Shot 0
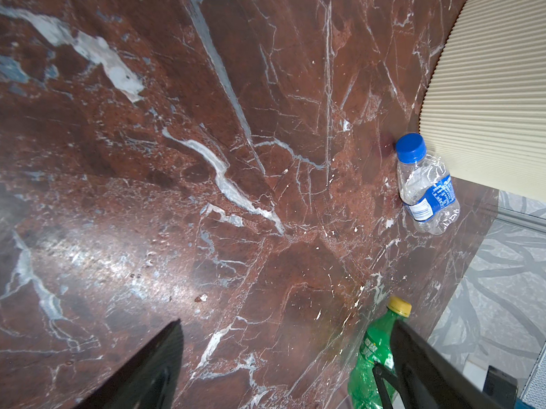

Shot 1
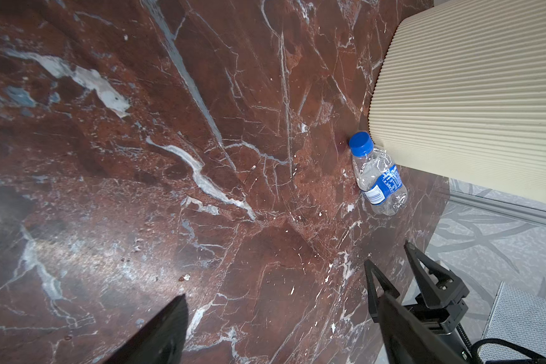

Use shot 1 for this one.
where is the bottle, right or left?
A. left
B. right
B
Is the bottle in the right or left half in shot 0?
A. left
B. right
B
